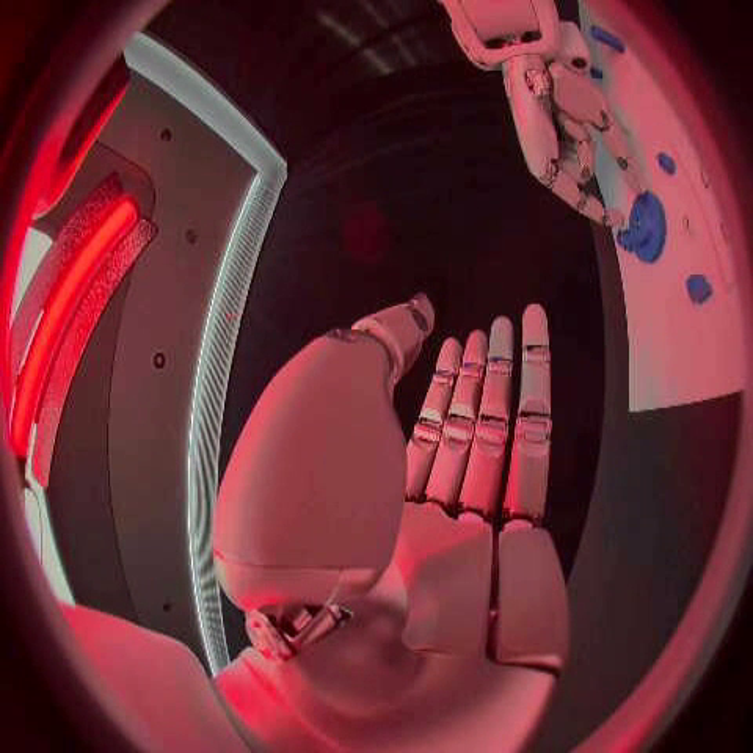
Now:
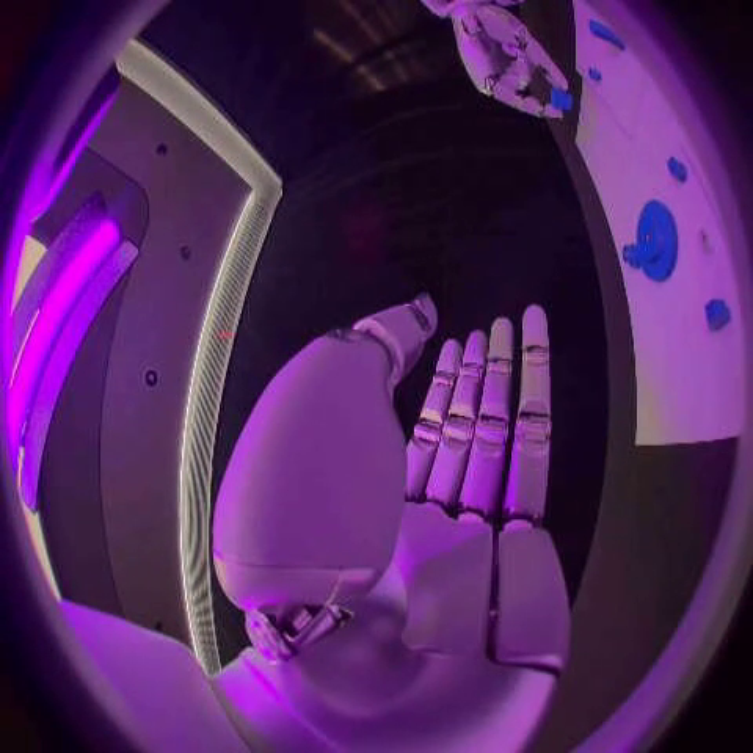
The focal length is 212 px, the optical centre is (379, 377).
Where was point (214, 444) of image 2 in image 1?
[222, 425]
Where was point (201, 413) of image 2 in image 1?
[209, 394]
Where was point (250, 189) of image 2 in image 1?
[255, 171]
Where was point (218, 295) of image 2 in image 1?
[224, 278]
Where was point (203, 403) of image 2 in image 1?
[210, 385]
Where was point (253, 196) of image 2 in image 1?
[258, 179]
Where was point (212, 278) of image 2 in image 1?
[218, 261]
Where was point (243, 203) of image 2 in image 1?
[248, 185]
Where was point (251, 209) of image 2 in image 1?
[256, 191]
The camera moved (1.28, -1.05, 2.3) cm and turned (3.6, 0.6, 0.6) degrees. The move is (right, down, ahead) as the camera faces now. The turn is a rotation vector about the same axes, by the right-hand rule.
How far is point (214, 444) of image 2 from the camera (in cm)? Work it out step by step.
Same point in image 1: (222, 425)
Lens distortion: too large to triangulate
Estimated depth ≈ 89.4 cm
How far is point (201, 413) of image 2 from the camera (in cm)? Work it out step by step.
Same point in image 1: (209, 394)
Lens distortion: too large to triangulate
Estimated depth ≈ 87.7 cm
